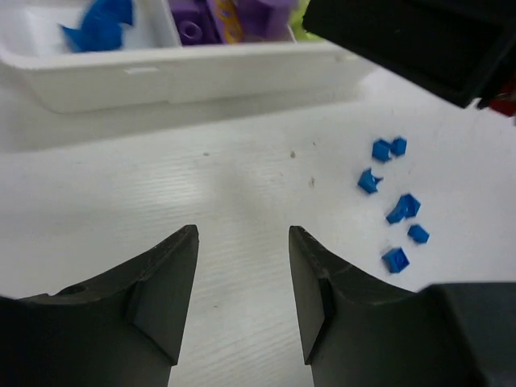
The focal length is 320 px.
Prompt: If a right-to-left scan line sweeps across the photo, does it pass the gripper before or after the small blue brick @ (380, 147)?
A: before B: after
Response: B

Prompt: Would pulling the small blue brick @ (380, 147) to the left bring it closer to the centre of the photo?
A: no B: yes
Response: B

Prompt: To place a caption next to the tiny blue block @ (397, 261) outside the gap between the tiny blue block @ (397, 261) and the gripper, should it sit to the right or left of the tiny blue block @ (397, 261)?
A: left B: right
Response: B

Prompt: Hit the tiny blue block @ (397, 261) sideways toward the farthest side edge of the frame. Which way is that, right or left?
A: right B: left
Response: B

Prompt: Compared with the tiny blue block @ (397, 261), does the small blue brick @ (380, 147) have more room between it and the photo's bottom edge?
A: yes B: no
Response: A

